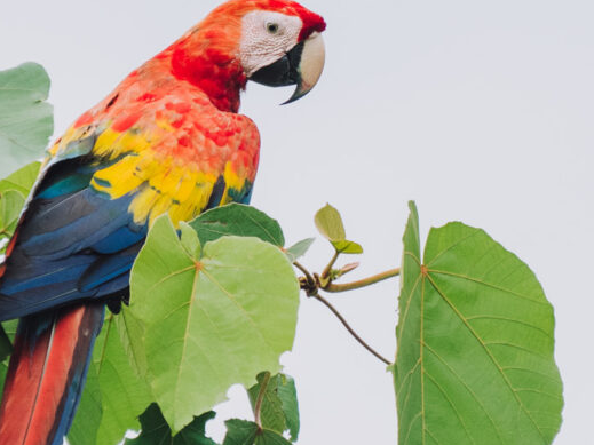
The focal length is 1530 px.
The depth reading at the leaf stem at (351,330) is 1.52 metres.
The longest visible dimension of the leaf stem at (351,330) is 0.10 metres.
